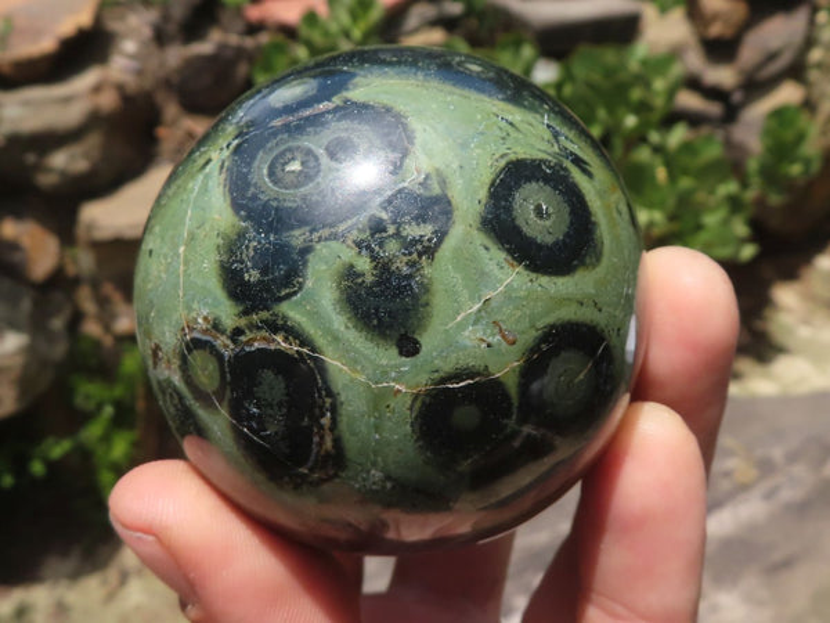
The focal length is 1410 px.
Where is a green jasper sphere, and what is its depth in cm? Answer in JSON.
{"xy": [393, 301], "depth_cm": 17.4}
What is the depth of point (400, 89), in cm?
18.5
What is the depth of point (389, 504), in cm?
18.0
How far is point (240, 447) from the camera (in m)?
0.182
